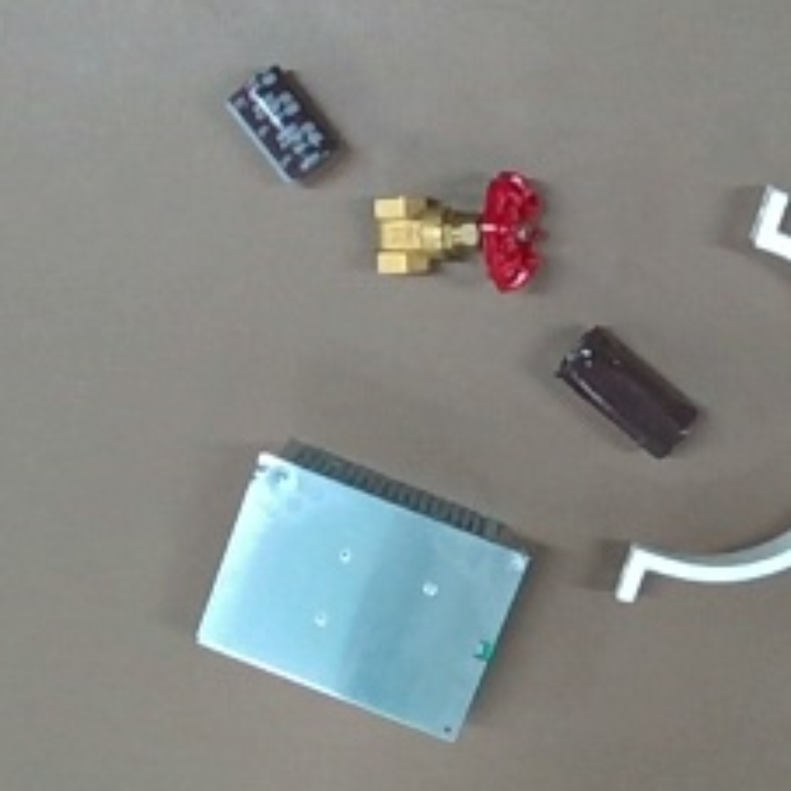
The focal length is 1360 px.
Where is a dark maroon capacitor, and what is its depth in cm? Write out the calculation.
Position in the image: (603, 369)
Opposite edges: (577, 348), (681, 437)
Size in the image = sqrt((681 - 577)**2 + (437 - 348)**2) = 137 px
Actual size ~ 6.1 cm
Distance = focal length * actual size / size in the image = 1360 * 6.1 / 137 = 60.6 cm
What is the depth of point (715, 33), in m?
0.60
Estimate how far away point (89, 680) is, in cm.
67.9
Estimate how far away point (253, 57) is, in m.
0.62
